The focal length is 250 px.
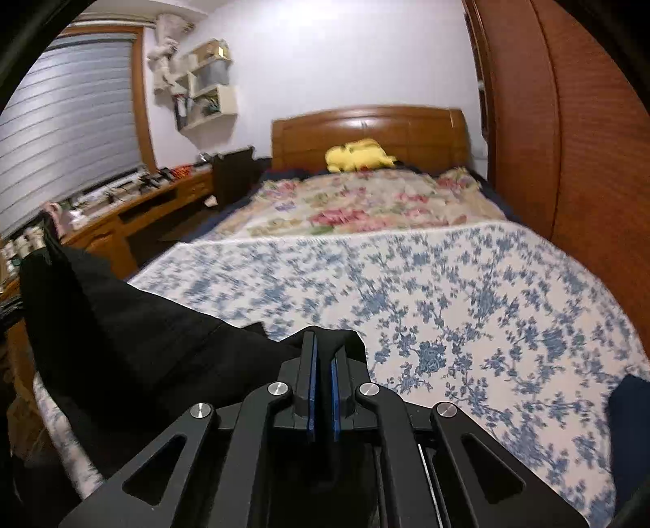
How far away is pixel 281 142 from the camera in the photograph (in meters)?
1.76

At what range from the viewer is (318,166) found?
68.41 inches

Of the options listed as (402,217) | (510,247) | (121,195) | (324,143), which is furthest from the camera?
(324,143)

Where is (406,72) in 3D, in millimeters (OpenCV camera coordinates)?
(567, -1460, 1328)

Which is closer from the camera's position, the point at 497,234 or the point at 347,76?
the point at 497,234

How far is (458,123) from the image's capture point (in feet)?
4.61

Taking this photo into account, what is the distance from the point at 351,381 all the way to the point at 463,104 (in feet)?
6.72

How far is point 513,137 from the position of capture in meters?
0.89

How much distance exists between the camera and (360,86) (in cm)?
147.0

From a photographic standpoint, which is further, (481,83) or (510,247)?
(481,83)

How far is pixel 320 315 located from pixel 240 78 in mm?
2146

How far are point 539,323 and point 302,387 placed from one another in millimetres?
495

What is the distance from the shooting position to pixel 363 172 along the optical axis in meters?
1.54

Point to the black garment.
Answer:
[135,325]

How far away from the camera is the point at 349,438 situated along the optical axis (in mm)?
71

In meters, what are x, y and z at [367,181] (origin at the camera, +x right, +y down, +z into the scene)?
(0.233, -0.542, 1.411)

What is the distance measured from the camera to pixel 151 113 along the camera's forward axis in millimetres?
1315

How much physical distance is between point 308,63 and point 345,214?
143.5 cm
